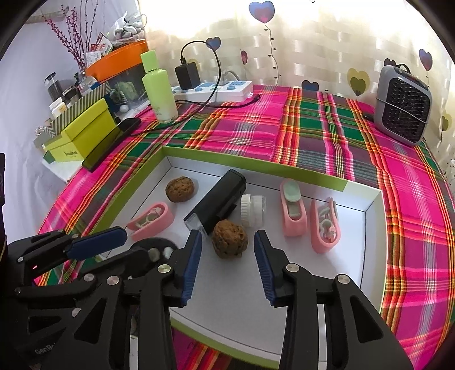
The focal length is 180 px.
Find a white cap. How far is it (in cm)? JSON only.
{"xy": [253, 209], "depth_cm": 13.4}
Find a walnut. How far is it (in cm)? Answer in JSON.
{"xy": [229, 239], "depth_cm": 12.1}
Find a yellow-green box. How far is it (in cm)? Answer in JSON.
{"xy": [82, 131], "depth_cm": 29.8}
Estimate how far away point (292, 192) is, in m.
0.140
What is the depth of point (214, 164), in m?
0.183
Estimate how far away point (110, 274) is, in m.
0.083
